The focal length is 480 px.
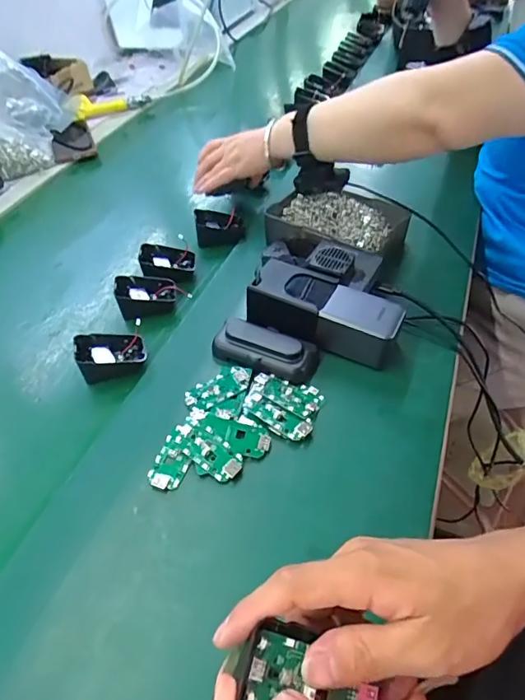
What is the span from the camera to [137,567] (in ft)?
1.196

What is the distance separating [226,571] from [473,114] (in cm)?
55.0

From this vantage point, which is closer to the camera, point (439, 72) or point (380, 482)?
point (380, 482)

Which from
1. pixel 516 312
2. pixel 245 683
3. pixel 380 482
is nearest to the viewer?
pixel 245 683

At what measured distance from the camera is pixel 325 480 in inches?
16.31

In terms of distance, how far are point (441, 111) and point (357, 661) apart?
553mm

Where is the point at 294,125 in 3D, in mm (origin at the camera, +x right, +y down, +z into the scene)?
(39, -273, 587)

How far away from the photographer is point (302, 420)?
1.458ft

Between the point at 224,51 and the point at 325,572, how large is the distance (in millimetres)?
1286

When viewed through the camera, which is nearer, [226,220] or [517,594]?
[517,594]

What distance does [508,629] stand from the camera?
227 millimetres

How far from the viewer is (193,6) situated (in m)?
1.122

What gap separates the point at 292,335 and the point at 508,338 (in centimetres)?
36.2

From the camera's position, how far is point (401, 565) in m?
0.236

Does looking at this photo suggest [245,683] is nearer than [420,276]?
Yes

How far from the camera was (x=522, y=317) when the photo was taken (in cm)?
67.0

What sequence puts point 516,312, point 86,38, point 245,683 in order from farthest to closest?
point 86,38 > point 516,312 > point 245,683

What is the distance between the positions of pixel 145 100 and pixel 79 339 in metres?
0.777

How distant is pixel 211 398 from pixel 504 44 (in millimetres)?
476

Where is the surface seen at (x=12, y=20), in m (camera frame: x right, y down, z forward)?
(-0.624, -0.823, 1.203)

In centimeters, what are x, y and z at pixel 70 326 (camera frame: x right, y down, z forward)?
(-22.8, -2.8, 57.2)

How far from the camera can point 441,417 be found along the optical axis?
447 millimetres

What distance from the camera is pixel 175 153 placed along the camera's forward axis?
1.175m
